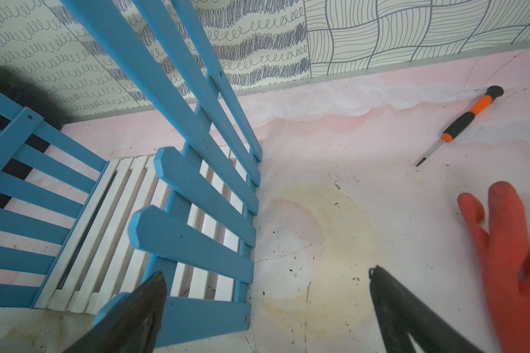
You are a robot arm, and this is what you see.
### How far does the hand need to go straight ahead to be even with the orange screwdriver, in mm?
181 mm

### Compute the lateral displacement of the orange screwdriver from the center of the fingertips. (Unit: mm)
right: 230 mm

### Check the wrist cam and decide if the hand goes up or down to aim at the orange screwdriver.
up

